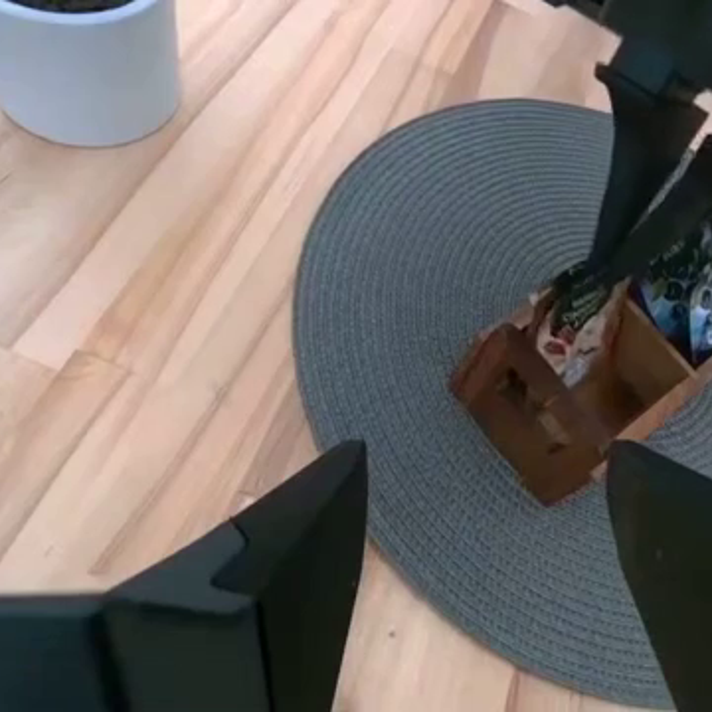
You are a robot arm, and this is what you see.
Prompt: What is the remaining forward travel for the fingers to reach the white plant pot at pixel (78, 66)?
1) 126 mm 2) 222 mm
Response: 2

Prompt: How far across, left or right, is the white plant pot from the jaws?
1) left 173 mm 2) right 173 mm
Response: 1

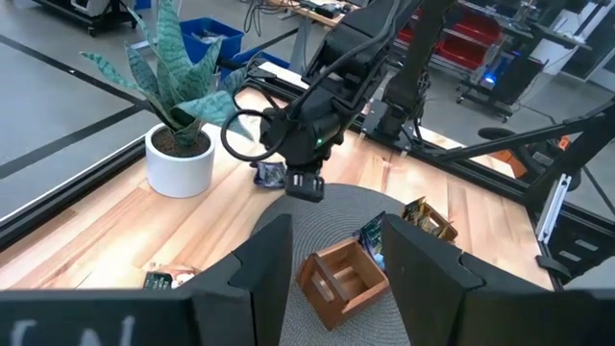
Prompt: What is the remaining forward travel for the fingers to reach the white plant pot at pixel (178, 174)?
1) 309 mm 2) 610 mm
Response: 1

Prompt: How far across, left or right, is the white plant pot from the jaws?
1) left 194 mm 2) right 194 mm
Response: 1

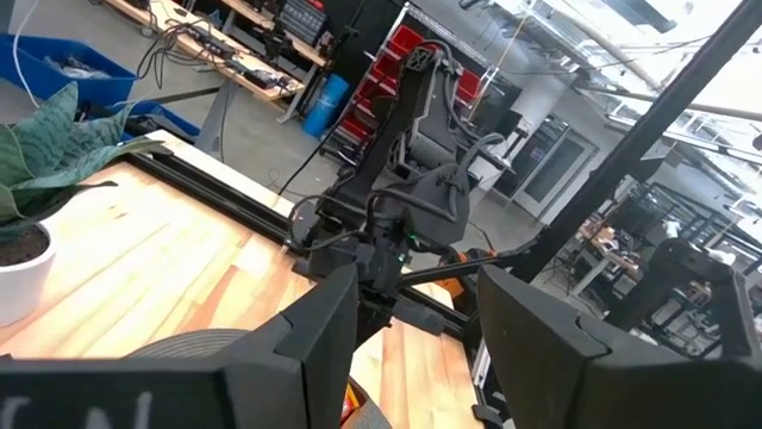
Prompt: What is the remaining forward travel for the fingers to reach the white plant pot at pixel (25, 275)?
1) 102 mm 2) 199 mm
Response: 2

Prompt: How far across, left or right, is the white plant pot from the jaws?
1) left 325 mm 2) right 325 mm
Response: 1

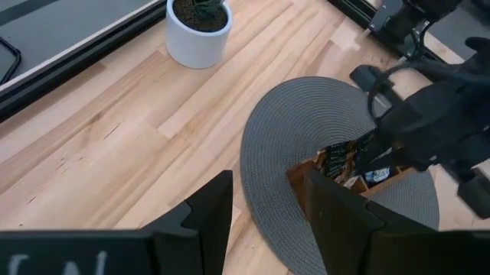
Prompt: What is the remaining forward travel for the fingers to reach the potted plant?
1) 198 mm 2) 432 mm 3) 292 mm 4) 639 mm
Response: 3

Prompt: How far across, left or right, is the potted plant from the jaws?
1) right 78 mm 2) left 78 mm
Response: 2

